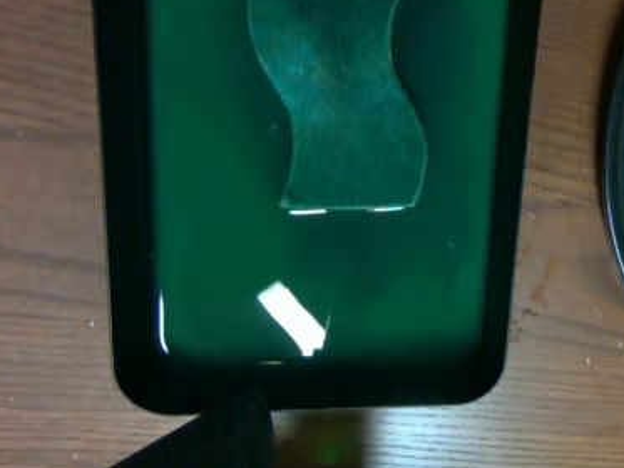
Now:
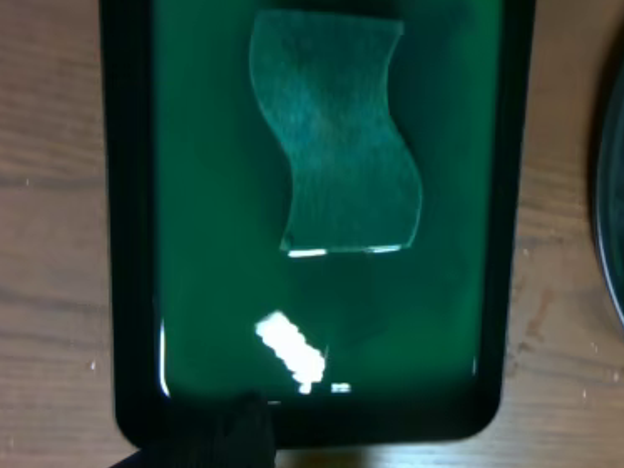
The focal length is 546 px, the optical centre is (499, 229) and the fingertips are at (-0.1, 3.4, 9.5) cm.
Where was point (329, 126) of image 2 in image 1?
[330, 79]
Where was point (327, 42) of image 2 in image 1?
out of view
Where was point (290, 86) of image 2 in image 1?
[290, 35]
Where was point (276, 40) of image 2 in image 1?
out of view
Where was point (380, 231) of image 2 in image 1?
[383, 190]
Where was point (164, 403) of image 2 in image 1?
[165, 362]
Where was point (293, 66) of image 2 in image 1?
[293, 14]
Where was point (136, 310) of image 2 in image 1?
[133, 267]
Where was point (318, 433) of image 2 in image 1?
[319, 399]
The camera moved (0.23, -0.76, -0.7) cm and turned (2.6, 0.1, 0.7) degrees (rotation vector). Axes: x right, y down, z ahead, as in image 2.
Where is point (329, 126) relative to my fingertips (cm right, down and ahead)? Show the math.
Same point in image 1: (330, 79)
Lens distortion: small
Without the rotation = (330, 79) rotated by (-2.6, -0.1, -0.7) degrees = (329, 107)
Parallax in y = 107 − 126 = -19 px
Pixels from centre = 107 − 229 = -122 px
Depth = (focal length × move down − pixels from centre × move ahead) ÷ parallax = (546 × (-0.76) − (-122) × (-0.7)) ÷ (-19) = (-414.96 − 85.4) ÷ (-19) = -500.36 ÷ (-19) = 26.3 cm
Right of the camera = (x − centre x) × depth ÷ focal length = (329 − 499) × 26.3 ÷ 546 = -8.2 cm
Down from the camera = (y − centre y) × depth ÷ focal length = (126 − 229) × 26.3 ÷ 546 = -5.0 cm
Offset = (right, down, depth) − fingertips = (-8.2, -5.0, 26.3) − (-0.1, 3.4, 9.5) = (-8.1, -8.4, 16.8) cm
Would the fingertips close on that exact spot? no
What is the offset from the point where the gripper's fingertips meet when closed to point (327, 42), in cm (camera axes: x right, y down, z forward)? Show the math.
Same point in image 1: out of view, so can't triangulate
Depth ≈ 25.3 cm
Right of the camera ≈ -8.1 cm
Down from the camera ≈ -8.8 cm
Offset = (right, down, depth) − fingertips = (-8.1, -8.8, 25.3) − (-0.1, 3.4, 9.5) = (-8.0, -12.2, 15.8) cm
Would the fingertips close on that exact spot? no
